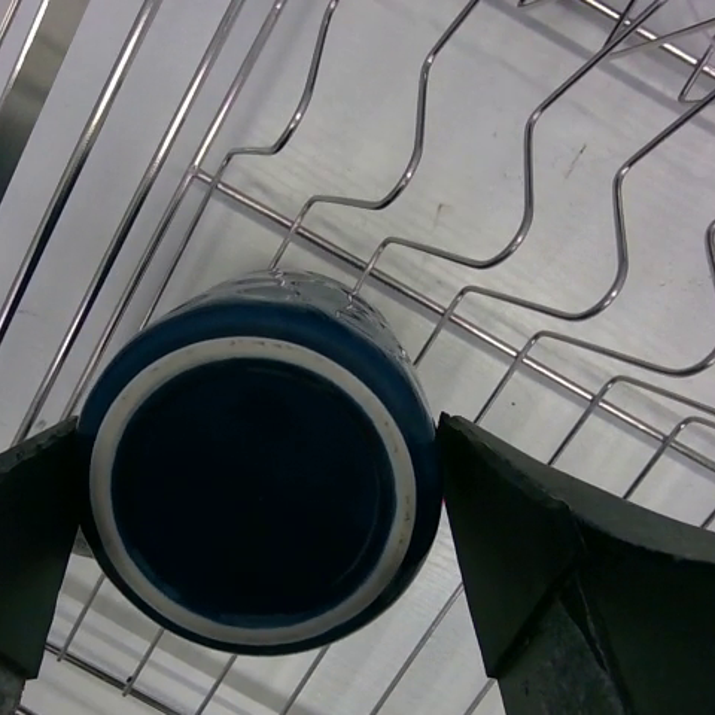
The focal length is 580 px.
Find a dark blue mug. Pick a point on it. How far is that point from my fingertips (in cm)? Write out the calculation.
Where the fingertips would meet: pixel (260, 458), depth ≈ 14.8 cm
Dark blue mug: pixel (258, 431), depth ≈ 12.2 cm
Ahead = object depth − fingertip depth = 12.2 − 14.8 = -2.6 cm
Right of the fingertips ≈ 0.1 cm
Down from the fingertips ≈ -1.0 cm
Straight-line distance = √(ahead² + right² + down²) = √((-2.6)² + 0.1² + (-1.0)²) = 2.8 cm
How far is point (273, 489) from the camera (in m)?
0.124
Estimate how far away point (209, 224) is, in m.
0.228
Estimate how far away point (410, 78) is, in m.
0.214
